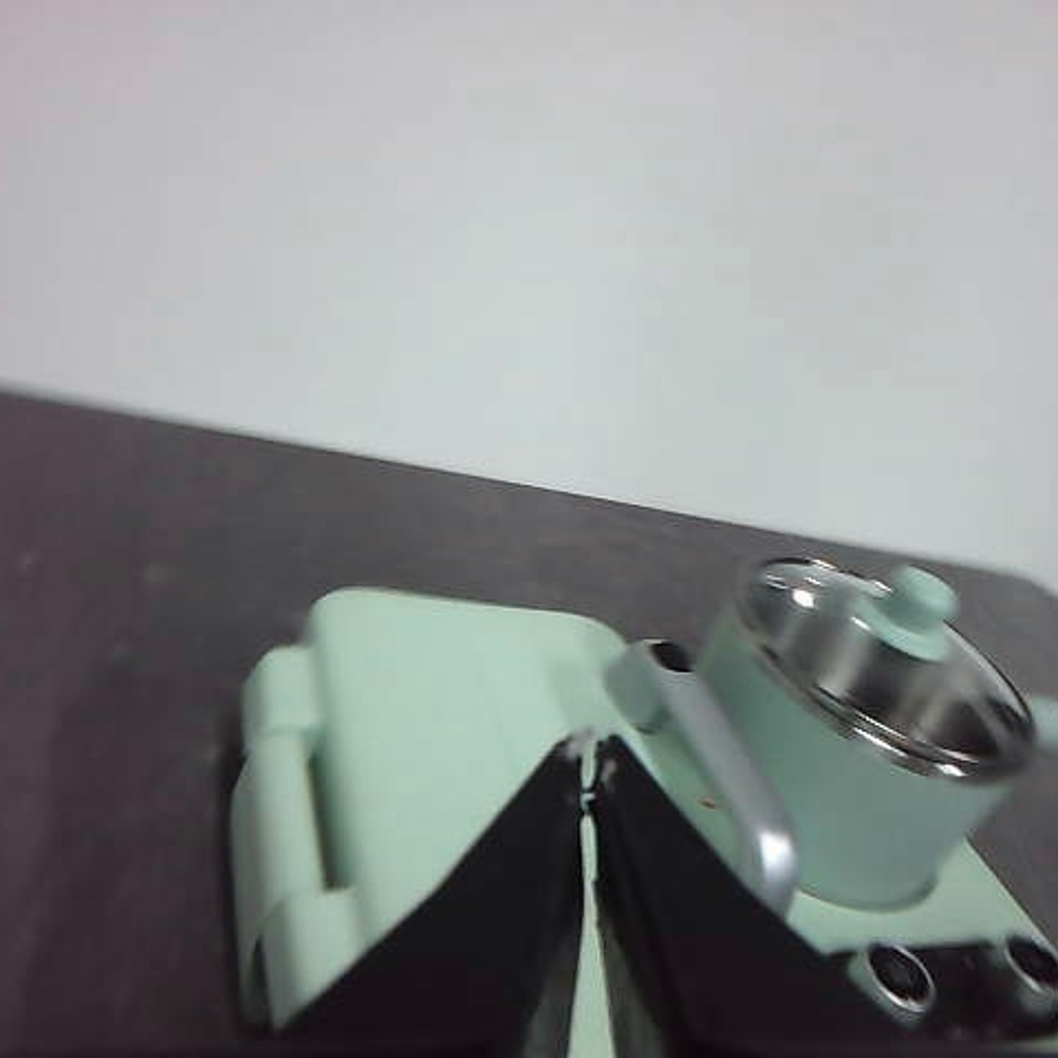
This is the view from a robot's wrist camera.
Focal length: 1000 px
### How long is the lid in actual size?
About 0.151m

